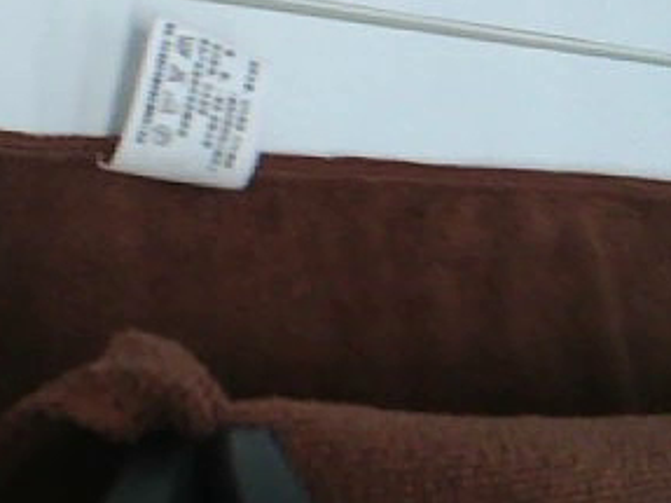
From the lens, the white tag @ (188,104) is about 0.212 m away.
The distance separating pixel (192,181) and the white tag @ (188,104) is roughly 0.014 m.
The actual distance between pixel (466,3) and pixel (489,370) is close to 0.087 m.
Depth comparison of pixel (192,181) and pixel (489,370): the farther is pixel (489,370).
